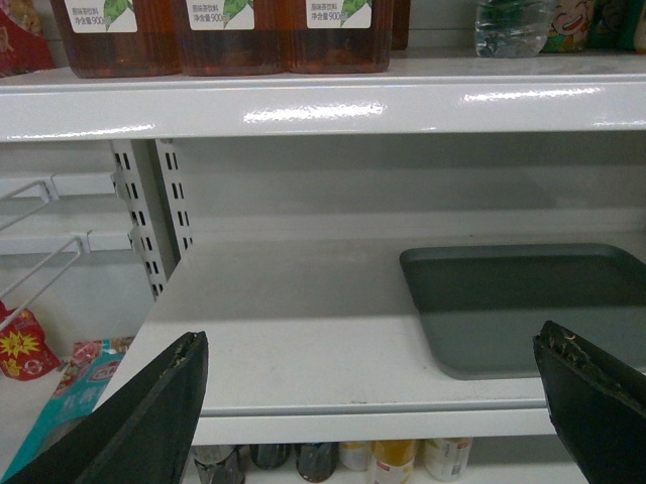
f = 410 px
**Question:** Say the depth of the perforated uprights at (x=137, y=205).
A) 35.3 inches
B) 12.5 inches
C) 17.7 inches
D) 25.0 inches
**Answer:** D) 25.0 inches

**Question:** Report the depth value at the surface at (x=177, y=117).
A) 6.4 inches
B) 14.3 inches
C) 4.3 inches
D) 9.6 inches
**Answer:** D) 9.6 inches

**Question:** Compute the depth of the surface at (x=73, y=50) in camera coordinates.
A) 18.4 inches
B) 10.8 inches
**Answer:** B) 10.8 inches

**Question:** What is the distance between the surface at (x=562, y=129) and the perforated uprights at (x=137, y=205), measured point to point?
A) 23.0 inches
B) 43.4 inches
**Answer:** A) 23.0 inches

